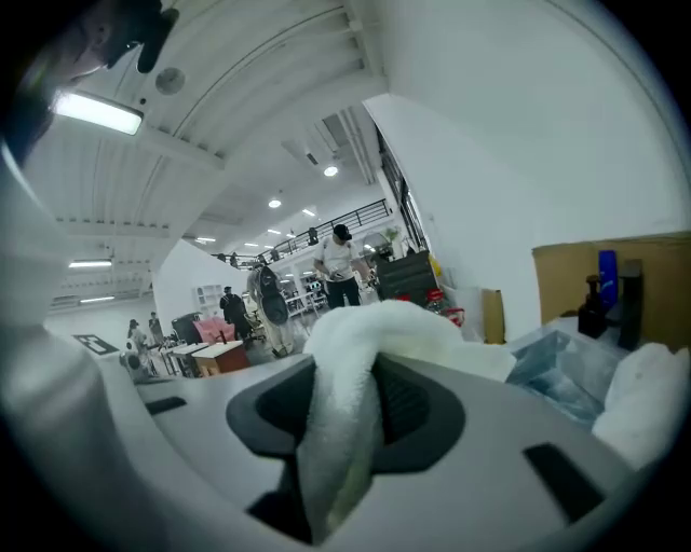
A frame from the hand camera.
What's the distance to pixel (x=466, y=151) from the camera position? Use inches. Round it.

Somewhere near 24 in.

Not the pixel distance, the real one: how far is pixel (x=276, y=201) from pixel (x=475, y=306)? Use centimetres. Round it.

Estimated: 730 cm.

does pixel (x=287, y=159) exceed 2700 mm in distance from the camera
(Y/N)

Y.

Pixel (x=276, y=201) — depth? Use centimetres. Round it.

It's about 626 cm away.

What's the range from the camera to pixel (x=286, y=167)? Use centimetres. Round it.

That's 491 cm.

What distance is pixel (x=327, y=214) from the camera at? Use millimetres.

Its depth is about 6820 mm.

